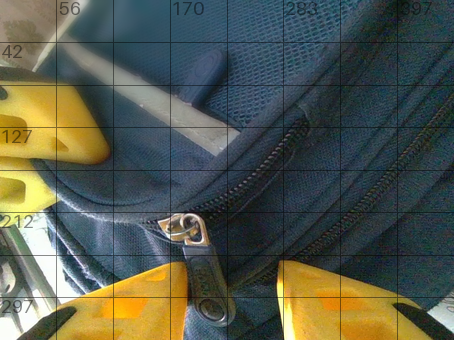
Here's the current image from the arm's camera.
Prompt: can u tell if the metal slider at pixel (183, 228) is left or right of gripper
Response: Left, as far as I can tell.

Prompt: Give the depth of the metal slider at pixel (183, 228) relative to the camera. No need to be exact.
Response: 8 cm from the camera.

